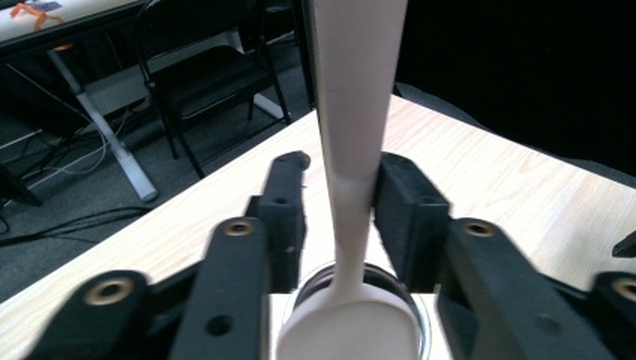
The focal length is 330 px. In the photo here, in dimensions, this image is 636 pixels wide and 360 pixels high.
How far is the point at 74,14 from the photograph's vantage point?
866 millimetres

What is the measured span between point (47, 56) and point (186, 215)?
50.87 inches

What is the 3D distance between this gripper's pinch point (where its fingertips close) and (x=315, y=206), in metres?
0.339

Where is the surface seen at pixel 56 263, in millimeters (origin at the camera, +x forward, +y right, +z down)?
(1226, -995, 315)

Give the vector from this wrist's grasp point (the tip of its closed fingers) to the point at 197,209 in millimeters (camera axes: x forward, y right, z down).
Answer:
(358, -185, 40)

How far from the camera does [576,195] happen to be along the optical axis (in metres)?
0.414

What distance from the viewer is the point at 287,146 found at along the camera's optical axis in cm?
54.8

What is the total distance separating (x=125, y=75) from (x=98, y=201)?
0.567 m

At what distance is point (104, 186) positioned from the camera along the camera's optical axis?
1.500 meters

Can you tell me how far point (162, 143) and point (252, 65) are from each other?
0.751 m

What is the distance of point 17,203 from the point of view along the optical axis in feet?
4.860

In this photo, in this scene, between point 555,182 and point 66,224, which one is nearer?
point 555,182

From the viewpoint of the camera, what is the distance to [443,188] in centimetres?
44.6

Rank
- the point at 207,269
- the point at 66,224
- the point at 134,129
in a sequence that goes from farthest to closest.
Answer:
the point at 134,129
the point at 66,224
the point at 207,269

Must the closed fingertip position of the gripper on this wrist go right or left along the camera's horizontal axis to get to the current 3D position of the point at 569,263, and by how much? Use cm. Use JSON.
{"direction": "right", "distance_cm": 26.5}

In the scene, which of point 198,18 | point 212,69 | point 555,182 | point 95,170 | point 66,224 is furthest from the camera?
point 95,170

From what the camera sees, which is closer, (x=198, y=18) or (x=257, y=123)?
(x=198, y=18)

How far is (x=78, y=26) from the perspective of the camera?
877 millimetres

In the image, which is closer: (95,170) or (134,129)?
(95,170)

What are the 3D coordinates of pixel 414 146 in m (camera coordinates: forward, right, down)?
(0.511, 0.151, -0.053)

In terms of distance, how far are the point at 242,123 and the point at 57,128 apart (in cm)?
95.4

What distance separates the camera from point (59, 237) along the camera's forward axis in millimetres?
1315

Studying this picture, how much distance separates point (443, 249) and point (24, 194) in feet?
5.406

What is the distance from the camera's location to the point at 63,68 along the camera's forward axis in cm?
123.3

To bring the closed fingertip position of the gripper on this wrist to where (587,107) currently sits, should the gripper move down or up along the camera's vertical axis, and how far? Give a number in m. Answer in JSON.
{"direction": "up", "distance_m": 0.157}

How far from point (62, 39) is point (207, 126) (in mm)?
866

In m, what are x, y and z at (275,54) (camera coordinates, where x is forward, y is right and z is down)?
(2.233, -0.295, -0.863)
